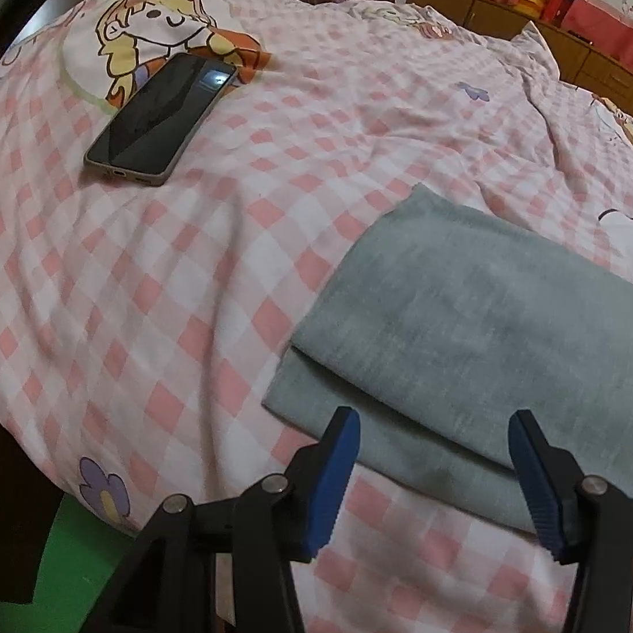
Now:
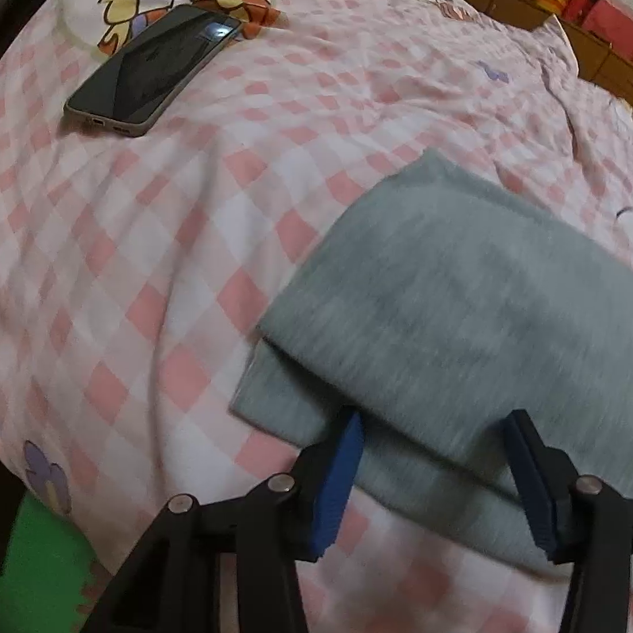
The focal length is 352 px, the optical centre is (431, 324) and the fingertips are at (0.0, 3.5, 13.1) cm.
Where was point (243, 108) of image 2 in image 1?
[253, 159]
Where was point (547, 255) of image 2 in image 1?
[525, 268]
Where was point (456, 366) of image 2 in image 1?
[452, 364]
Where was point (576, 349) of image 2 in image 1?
[551, 345]
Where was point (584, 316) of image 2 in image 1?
[557, 317]
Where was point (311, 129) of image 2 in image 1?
[315, 176]
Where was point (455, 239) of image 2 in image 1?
[445, 263]
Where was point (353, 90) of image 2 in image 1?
[346, 127]
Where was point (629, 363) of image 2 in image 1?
[604, 354]
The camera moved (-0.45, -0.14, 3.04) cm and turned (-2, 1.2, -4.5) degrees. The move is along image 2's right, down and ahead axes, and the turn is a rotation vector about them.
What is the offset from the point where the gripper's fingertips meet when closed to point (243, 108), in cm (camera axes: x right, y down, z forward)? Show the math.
Same point in image 1: (253, 159)
Lens distortion: too large to triangulate
Depth by eye ≈ 14.1 cm
Right of the camera ≈ -10.0 cm
Down from the camera ≈ -11.5 cm
From the fingertips = (right, down, depth) - fingertips = (-10.0, -11.5, 14.1) - (0.0, 3.5, 13.1) = (-10.0, -15.0, 1.0) cm
Between the fingers? no
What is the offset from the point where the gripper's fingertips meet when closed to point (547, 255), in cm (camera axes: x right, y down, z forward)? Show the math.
Same point in image 1: (525, 268)
Lens distortion: too large to triangulate
Depth by eye ≈ 16.1 cm
Right of the camera ≈ 5.6 cm
Down from the camera ≈ -3.4 cm
From the fingertips = (right, down, depth) - fingertips = (5.6, -3.4, 16.1) - (0.0, 3.5, 13.1) = (5.6, -6.9, 3.0) cm
Between the fingers? no
